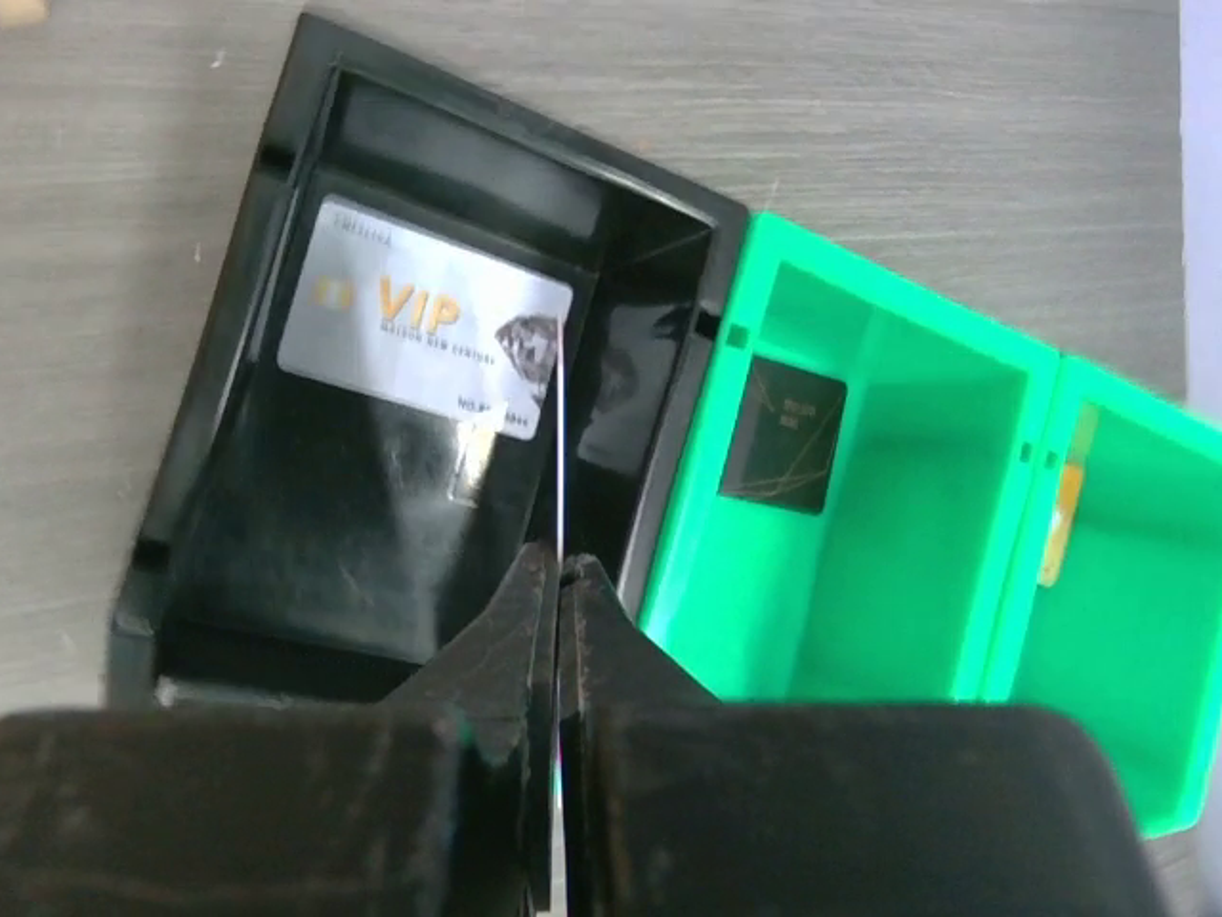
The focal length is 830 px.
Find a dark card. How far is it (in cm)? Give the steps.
Pixel: (783, 436)
Endpoints: (769, 506), (800, 370)
Size in the image = √((800 - 769)² + (506 - 370)²) = 139 px
Physical size ≈ 5.4 cm
Depth = focal length · physical size / size in the image = 830 · 5.4 / 139 = 32.2 cm
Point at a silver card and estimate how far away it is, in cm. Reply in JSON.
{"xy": [426, 344], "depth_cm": 26.5}
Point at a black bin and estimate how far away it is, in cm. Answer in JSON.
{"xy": [331, 554], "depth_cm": 25.8}
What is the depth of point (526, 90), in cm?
27.7
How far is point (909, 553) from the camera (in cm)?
28.7
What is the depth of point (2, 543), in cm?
22.9
